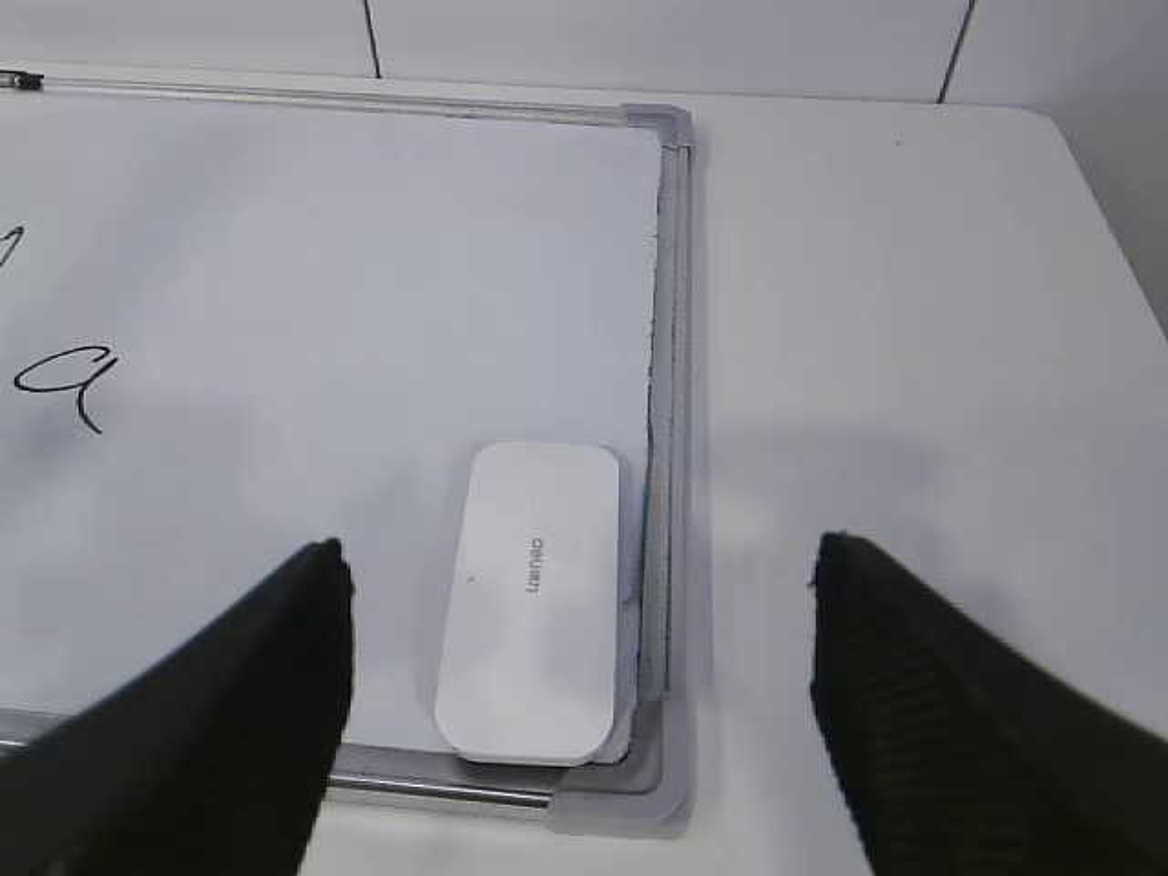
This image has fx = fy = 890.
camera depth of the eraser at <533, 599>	14 inches.
